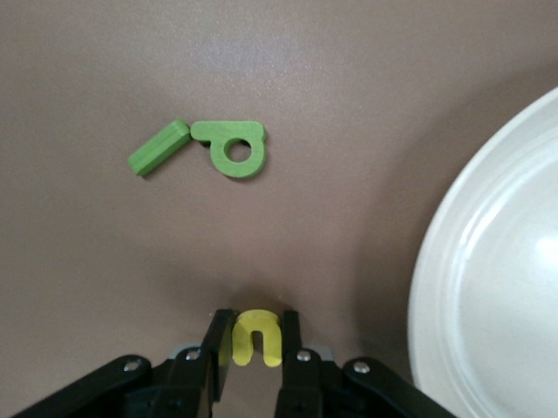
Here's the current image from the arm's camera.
In the actual world, pixel (146, 233) is how far from the beige plate at (497, 287)? 15.9 cm
In terms of depth, which comes first from the camera: pixel (154, 385) or pixel (117, 153)? pixel (154, 385)
how far apart pixel (335, 43) and pixel (186, 287) 13.0 cm
The beige plate at (497, 287) — depth? 14.3 cm
Determine the distance from pixel (528, 239) to pixel (117, 153). 18.6 cm
Give me the range from the camera to pixel (186, 287). 16.0 cm
Looking at this photo, what's the depth of pixel (146, 233)? 16.0 cm
What distance is there between pixel (278, 70) and pixel (154, 385)? 13.3 cm
